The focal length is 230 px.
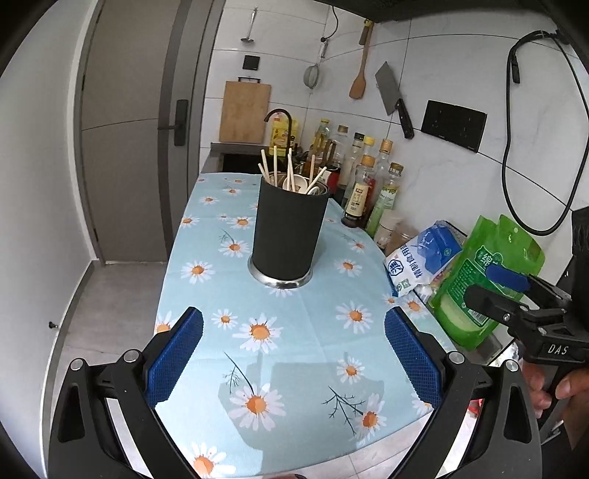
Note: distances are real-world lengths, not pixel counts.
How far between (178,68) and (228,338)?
4.472 feet

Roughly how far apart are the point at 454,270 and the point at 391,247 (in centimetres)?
16.7

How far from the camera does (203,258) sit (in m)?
0.40

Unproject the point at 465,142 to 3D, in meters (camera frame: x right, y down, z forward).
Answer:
(0.345, -0.213, 0.331)

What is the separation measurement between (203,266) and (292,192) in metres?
0.21

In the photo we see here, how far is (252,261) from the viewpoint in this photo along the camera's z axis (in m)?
0.40

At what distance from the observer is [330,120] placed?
0.91m

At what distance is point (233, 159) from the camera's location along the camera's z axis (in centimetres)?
115.8

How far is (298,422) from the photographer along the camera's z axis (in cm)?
19.5

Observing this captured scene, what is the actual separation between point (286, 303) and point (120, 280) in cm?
160.0

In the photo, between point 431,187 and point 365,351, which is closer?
point 365,351

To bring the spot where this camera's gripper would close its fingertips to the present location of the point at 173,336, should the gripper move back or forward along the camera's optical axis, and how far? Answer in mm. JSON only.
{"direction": "back", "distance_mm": 51}

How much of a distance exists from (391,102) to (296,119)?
0.81m

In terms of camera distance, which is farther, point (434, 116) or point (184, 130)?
point (184, 130)

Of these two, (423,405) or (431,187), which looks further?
(431,187)

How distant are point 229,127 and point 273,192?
1063 mm

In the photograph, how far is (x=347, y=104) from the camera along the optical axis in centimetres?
76.4

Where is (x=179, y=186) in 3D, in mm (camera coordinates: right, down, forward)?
(-729, -377, 1258)

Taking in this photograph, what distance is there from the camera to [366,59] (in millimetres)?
594

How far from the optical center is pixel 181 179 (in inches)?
48.75

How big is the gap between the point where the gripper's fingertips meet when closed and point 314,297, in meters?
0.25

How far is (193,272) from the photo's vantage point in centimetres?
36.2

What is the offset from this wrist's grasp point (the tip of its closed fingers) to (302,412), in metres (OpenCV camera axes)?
(0.008, 0.152, 0.076)

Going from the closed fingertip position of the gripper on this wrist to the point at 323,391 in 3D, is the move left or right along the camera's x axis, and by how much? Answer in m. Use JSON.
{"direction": "right", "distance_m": 0.033}

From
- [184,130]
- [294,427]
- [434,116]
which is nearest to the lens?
[294,427]

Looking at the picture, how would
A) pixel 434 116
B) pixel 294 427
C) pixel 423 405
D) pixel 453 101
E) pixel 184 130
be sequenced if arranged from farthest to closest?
pixel 184 130 > pixel 434 116 > pixel 453 101 > pixel 423 405 > pixel 294 427

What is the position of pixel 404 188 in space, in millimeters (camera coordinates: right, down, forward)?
(282, -151, 535)
